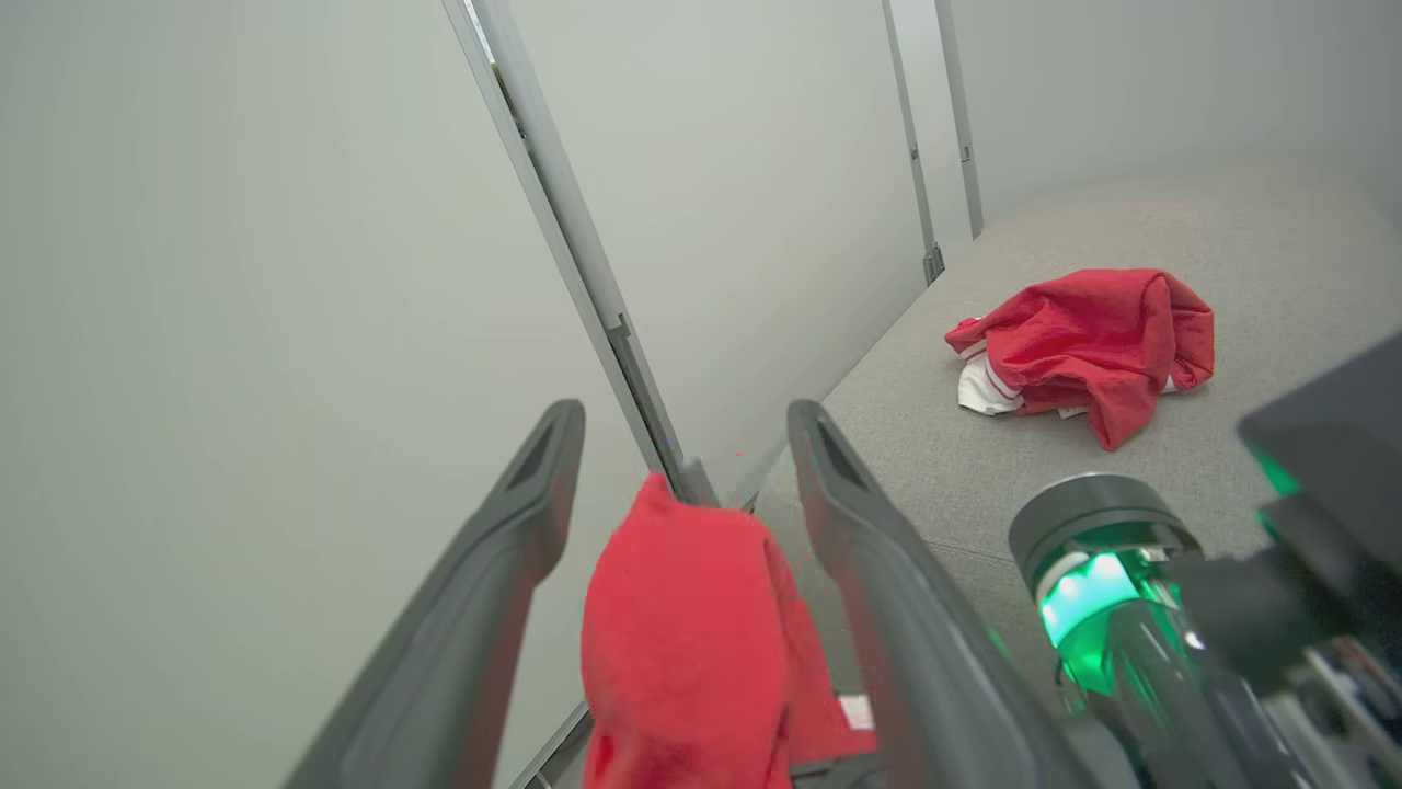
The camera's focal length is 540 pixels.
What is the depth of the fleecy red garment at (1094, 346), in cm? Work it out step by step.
True size ≈ 13.3 cm
Edge pixels: (1046, 282), (1148, 417)
Apparent size = √((1148 - 1046)² + (417 - 282)²) = 169 px
Distance = focal length × true size / apparent size = 540 × 13.3 / 169 = 42.5 cm
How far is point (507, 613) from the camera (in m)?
0.07
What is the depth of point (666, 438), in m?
0.82
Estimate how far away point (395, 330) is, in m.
0.54
